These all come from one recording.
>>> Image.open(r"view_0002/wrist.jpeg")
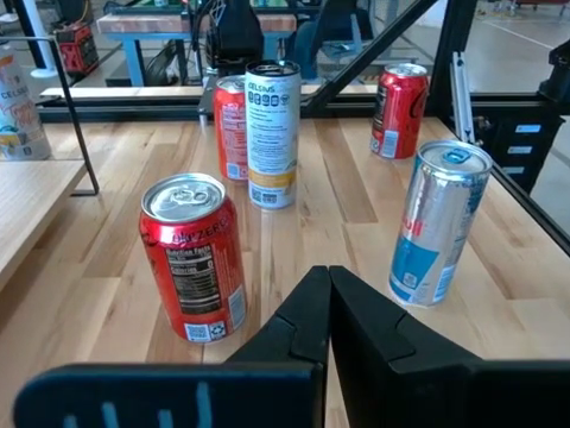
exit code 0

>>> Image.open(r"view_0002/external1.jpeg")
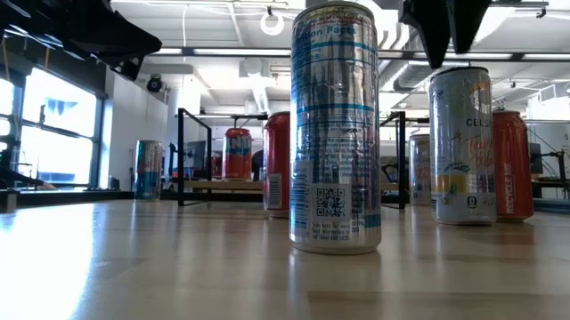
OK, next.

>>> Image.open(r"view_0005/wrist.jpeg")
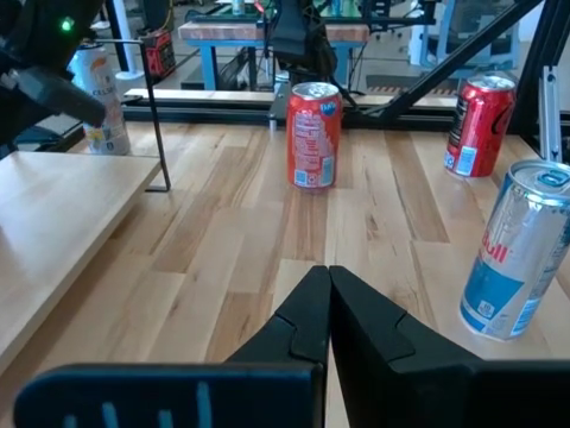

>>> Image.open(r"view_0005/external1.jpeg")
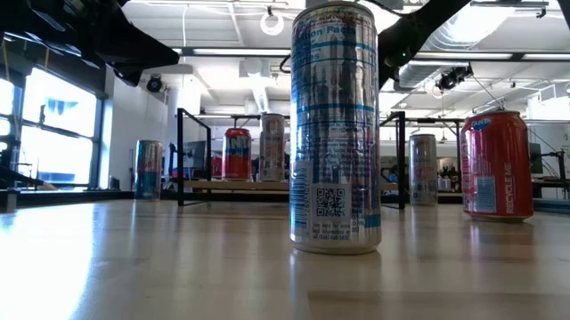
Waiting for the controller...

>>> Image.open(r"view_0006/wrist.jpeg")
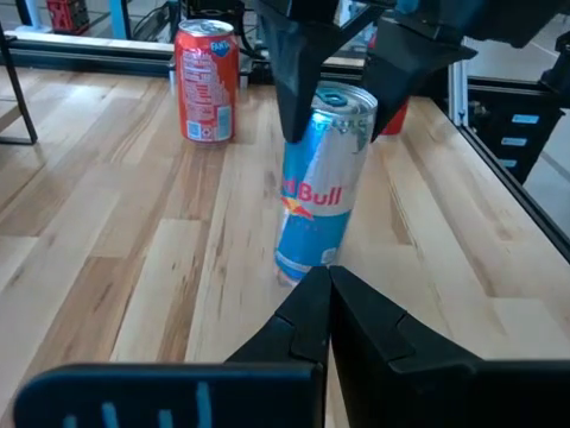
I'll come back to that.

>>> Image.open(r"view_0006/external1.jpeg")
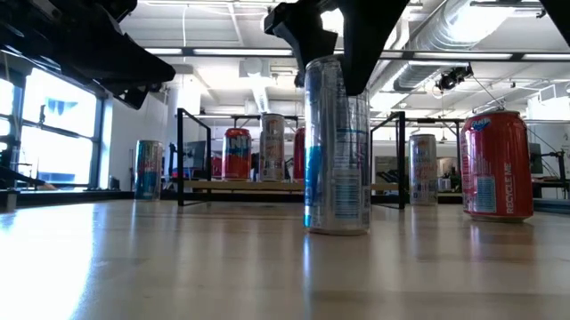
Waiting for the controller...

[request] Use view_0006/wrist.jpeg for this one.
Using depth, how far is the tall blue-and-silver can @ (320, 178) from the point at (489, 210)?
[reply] Approx. 24.3 cm.
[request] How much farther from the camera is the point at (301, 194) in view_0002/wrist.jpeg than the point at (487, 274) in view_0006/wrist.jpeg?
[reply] 17.0 cm.
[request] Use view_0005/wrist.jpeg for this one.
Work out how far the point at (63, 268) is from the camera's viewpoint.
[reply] Approx. 31.8 cm.
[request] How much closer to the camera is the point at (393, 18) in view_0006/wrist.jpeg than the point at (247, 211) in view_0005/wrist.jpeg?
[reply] 22.8 cm.
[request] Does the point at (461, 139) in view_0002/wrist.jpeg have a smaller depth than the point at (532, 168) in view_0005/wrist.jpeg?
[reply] No.
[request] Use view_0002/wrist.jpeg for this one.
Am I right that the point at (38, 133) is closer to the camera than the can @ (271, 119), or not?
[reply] No.
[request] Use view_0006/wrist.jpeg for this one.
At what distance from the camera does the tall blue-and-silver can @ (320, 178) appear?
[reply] Approx. 23.5 cm.
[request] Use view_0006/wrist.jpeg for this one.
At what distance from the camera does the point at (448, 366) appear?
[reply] Approx. 4.1 cm.
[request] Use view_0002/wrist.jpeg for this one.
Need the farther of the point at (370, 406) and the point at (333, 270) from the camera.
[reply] The point at (333, 270).
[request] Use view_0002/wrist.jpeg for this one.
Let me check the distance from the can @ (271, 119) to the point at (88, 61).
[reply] Approx. 388.8 cm.
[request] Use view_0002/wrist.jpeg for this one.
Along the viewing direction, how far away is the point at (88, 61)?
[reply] Approx. 357.7 cm.
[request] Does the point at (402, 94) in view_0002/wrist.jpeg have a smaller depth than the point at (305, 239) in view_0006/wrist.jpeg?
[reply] No.
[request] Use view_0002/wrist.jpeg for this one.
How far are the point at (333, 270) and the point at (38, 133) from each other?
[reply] Approx. 58.4 cm.
